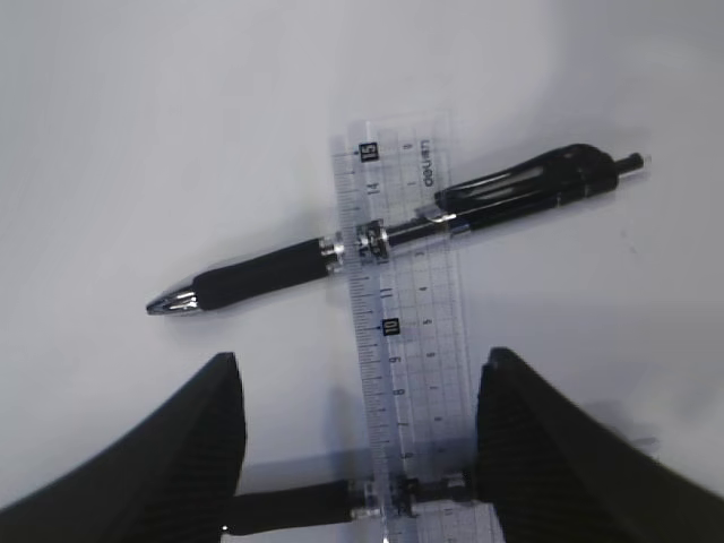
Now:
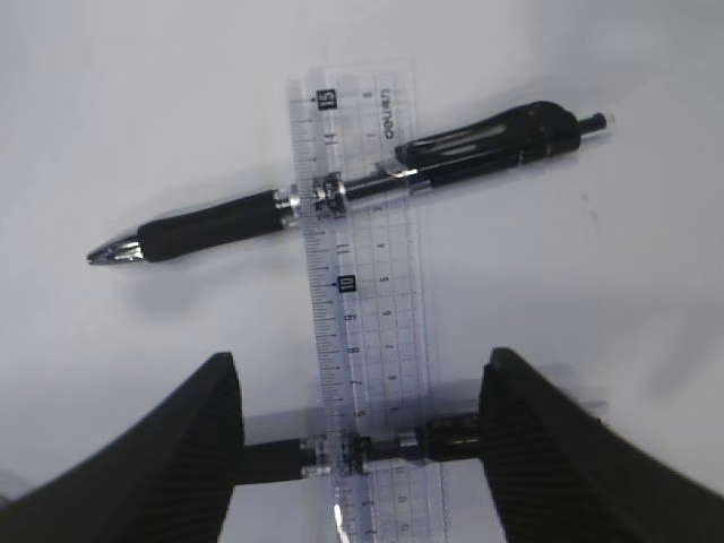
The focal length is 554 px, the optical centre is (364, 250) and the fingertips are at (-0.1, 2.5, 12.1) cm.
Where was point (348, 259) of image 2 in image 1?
[391, 303]
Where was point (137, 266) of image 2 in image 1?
[191, 315]
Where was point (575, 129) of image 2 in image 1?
[612, 170]
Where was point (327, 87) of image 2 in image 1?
[369, 140]
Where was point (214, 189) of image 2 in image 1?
[263, 239]
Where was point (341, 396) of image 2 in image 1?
[387, 438]
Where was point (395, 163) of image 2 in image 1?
[435, 209]
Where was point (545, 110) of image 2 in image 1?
[582, 152]
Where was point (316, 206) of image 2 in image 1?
[359, 252]
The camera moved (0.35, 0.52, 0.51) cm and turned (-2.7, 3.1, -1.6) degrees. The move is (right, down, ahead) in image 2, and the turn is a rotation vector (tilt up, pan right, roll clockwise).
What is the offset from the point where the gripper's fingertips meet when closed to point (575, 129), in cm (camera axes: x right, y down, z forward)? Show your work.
In image 1: (612, 170)
Lens distortion: small
Without the rotation = (612, 170) rotated by (2.7, -3.1, 1.6) degrees = (581, 152)
Disparity in y = 152 - 129 = 23 px
Pixels from centre = 152 - 250 = -98 px
Depth = (focal length · move down - pixels from centre · move ahead) / disparity = (554 · 0.52 - (-98) · 0.51) / 23 = (288.08 - (-49.98)) / 23 = 338.06 / 23 = 14.7 cm
Right of the camera = (x - centre x) · depth / focal length = (575 - 364) · 14.7 / 554 = 5.6 cm
Down from the camera = (y - centre y) · depth / focal length = (129 - 250) · 14.7 / 554 = -3.2 cm
Offset = (right, down, depth) - fingertips = (5.6, -3.2, 14.7) - (-0.1, 2.5, 12.1) = (5.7, -5.7, 2.6) cm
If I closed now, would that point be between the fingertips? no
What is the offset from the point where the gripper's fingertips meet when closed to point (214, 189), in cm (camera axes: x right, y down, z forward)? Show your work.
In image 1: (263, 239)
Lens distortion: small
Without the rotation = (263, 239) rotated by (2.7, -3.1, 1.6) degrees = (232, 209)
Disparity in y = 209 - 189 = 20 px
Pixels from centre = 209 - 250 = -41 px
Depth = (focal length · move down - pixels from centre · move ahead) / disparity = (554 · 0.52 - (-41) · 0.51) / 20 = (288.08 - (-20.91)) / 20 = 308.99 / 20 = 15.4 cm
Right of the camera = (x - centre x) · depth / focal length = (214 - 364) · 15.4 / 554 = -4.2 cm
Down from the camera = (y - centre y) · depth / focal length = (189 - 250) · 15.4 / 554 = -1.7 cm
Offset = (right, down, depth) - fingertips = (-4.2, -1.7, 15.4) - (-0.1, 2.5, 12.1) = (-4.1, -4.2, 3.3) cm
If I closed now, would that point be between the fingertips? no
